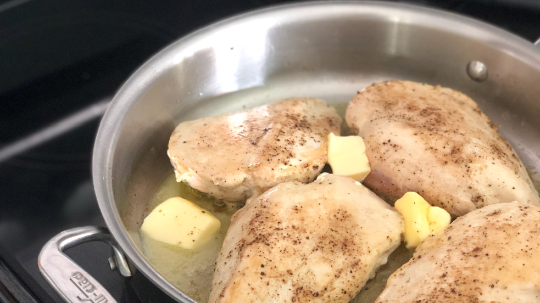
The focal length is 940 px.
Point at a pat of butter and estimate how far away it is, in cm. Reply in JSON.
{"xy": [181, 224], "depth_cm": 52.5}
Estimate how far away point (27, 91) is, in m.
0.662
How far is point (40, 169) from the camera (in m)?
0.609
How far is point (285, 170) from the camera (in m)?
0.538
